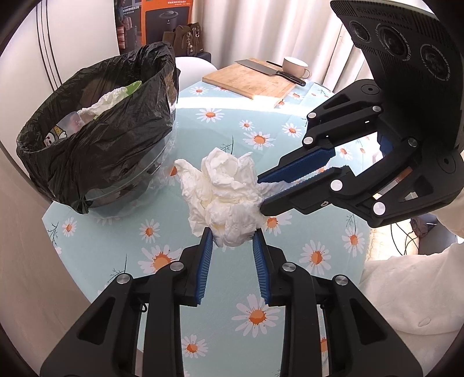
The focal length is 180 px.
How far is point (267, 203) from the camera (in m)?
0.109
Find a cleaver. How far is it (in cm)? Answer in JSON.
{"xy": [260, 68], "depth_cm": 57.5}
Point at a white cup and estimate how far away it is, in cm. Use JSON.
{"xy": [296, 67], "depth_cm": 52.7}
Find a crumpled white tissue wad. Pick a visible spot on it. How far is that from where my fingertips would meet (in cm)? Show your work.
Where the fingertips would meet: at (231, 235), depth ~ 13.1 cm
Crumpled white tissue wad: at (226, 188), depth ~ 11.6 cm
Forward = object depth - fingertip depth = 11.6 - 13.1 = -1.5 cm
Right of the fingertips ~ -0.3 cm
Down from the fingertips ~ -3.5 cm
Distance = sqrt(forward**2 + right**2 + down**2) = sqrt((-1.5)**2 + (-0.3)**2 + (-3.5)**2) = 3.8 cm
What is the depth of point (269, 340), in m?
0.181
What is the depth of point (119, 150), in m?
0.136
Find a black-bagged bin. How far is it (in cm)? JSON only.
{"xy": [95, 139], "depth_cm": 11.0}
